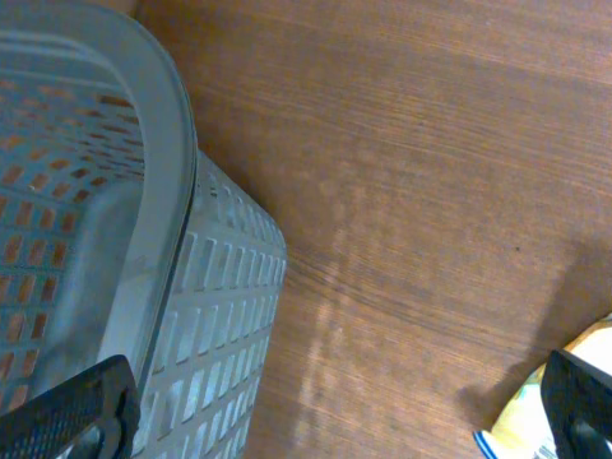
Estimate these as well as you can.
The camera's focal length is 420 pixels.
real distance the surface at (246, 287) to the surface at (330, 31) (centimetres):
31
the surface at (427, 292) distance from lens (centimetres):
38
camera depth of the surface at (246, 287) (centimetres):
28
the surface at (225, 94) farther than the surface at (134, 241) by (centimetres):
33
